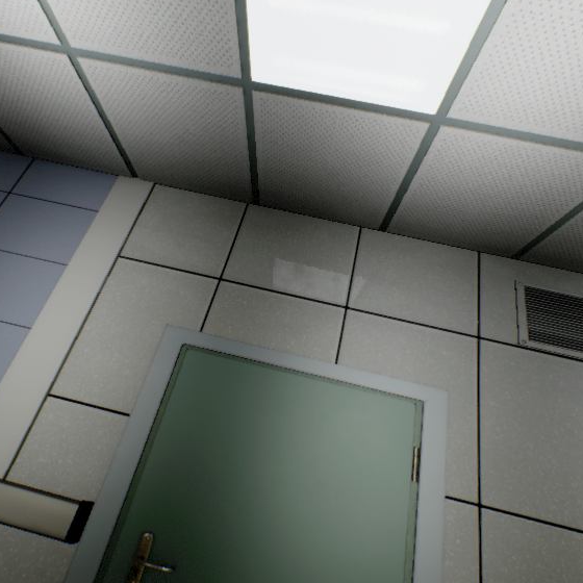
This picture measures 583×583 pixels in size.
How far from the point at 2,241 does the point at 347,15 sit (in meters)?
2.69

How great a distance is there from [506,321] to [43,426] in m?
3.05

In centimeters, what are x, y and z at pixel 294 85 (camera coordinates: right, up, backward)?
(1, 105, -170)

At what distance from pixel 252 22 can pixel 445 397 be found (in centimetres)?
226

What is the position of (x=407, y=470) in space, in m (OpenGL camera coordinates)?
(0.67, -1.03, -1.93)

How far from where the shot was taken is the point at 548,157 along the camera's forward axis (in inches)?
68.8

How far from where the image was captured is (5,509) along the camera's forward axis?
173 cm

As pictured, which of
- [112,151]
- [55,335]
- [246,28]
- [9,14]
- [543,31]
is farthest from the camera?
[112,151]

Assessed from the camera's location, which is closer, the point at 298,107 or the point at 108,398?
the point at 298,107

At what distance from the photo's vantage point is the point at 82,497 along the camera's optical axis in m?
1.81

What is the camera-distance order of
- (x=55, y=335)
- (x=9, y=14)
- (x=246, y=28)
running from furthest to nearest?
(x=55, y=335)
(x=9, y=14)
(x=246, y=28)

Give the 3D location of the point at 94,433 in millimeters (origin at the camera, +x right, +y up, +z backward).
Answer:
(-1160, -834, -1942)

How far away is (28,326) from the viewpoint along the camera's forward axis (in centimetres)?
218

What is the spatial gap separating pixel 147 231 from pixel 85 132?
78 centimetres

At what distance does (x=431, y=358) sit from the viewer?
2.22 metres

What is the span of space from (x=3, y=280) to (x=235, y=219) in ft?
5.50

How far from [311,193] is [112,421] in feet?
6.40

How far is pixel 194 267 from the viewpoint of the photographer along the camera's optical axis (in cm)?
242

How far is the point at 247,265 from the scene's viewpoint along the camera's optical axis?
2.44 meters

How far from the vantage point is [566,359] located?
2.26 m

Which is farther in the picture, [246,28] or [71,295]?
[71,295]

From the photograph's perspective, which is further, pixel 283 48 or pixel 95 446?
pixel 95 446

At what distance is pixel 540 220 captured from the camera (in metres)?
2.14
